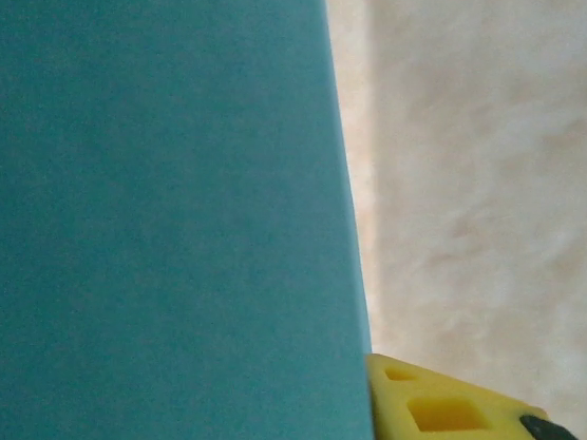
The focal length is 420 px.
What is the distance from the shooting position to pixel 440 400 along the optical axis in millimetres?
71

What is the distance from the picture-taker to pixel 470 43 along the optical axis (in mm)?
262

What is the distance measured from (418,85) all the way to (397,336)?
171mm

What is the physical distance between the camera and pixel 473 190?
0.918 feet

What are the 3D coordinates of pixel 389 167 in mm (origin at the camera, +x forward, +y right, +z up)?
(272, 63, 35)

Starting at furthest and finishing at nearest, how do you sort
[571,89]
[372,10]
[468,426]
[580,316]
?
1. [580,316]
2. [571,89]
3. [372,10]
4. [468,426]

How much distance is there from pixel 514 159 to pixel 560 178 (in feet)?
0.123

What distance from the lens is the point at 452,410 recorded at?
7.1cm

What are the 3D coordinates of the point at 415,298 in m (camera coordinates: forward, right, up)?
(0.290, 0.085, -0.055)

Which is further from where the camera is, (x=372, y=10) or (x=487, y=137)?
(x=487, y=137)

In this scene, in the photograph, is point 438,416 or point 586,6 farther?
point 586,6

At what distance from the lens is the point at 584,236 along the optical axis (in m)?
0.294

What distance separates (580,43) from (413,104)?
0.119m

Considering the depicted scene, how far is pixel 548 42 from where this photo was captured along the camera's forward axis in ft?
0.873

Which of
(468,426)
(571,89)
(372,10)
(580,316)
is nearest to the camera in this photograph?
(468,426)

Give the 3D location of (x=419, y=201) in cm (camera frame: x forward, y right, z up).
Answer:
(27.8, 8.5, 1.3)

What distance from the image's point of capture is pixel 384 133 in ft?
0.876

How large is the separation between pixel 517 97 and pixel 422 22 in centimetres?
8.1

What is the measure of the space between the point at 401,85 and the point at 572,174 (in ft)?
0.453

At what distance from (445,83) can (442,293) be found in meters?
0.142

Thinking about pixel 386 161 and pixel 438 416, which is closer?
pixel 438 416

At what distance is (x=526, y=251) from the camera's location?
292mm

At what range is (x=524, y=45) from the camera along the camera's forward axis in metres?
0.265
